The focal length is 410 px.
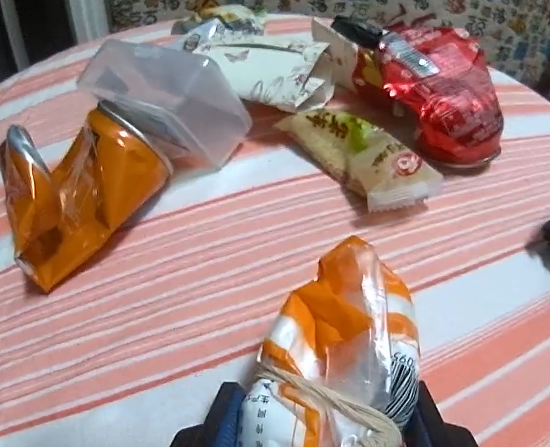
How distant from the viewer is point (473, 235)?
17.8 cm

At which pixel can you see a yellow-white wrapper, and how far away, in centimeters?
[365, 155], 18.1 centimeters

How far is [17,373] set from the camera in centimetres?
12.9

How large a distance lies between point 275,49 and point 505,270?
17.2cm

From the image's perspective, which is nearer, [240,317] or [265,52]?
[240,317]

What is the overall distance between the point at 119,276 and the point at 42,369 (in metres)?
0.05

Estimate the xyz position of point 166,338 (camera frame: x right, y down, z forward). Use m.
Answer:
(-0.041, 0.041, 0.141)

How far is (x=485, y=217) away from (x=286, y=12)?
1.991 ft

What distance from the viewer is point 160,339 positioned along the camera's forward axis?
5.56 inches

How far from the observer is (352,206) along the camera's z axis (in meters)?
0.19

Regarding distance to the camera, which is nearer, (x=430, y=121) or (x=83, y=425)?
(x=83, y=425)

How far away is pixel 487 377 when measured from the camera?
0.13 m

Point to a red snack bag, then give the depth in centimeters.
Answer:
[429, 83], 19.2 centimeters

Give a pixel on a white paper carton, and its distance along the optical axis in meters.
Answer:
(273, 63), 0.218 meters

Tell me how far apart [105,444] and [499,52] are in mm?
944

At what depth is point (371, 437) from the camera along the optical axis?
8.6 centimetres

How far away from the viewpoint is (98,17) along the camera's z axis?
58.4 cm

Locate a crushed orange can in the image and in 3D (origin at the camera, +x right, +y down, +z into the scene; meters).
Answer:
[81,195], at (-0.084, -0.014, 0.162)

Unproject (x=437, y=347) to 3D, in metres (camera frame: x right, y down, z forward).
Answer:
(0.060, 0.045, 0.137)

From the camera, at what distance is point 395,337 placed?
0.10 m

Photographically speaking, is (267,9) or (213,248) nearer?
(213,248)

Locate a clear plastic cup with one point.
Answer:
(166,96)
